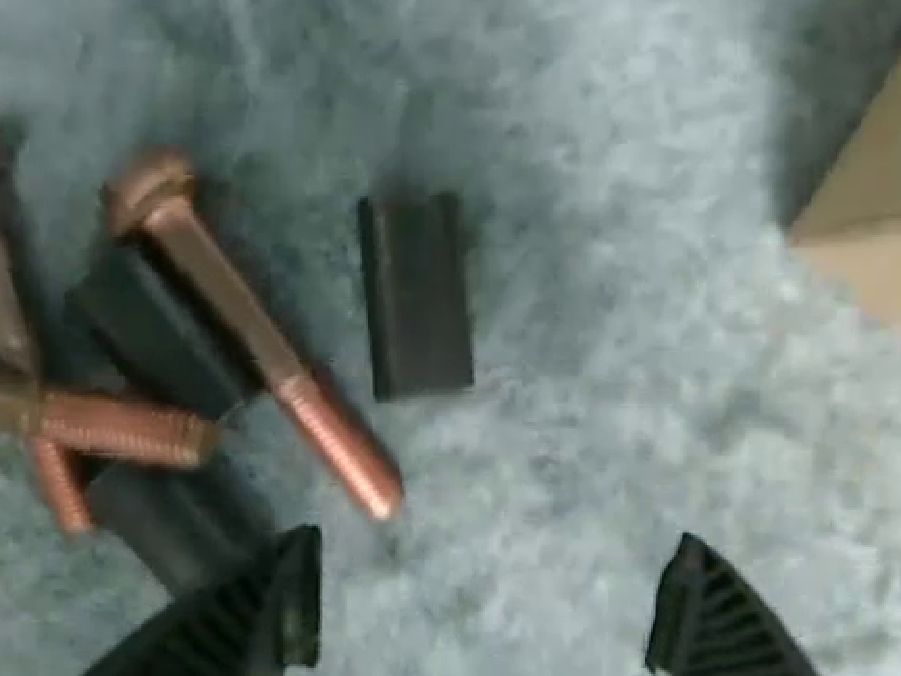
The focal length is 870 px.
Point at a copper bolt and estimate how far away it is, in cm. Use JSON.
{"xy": [151, 197], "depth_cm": 14.3}
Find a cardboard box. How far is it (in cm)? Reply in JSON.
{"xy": [892, 226], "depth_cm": 12.4}
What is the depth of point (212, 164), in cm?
15.6
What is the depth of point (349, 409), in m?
0.159
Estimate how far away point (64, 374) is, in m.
0.158
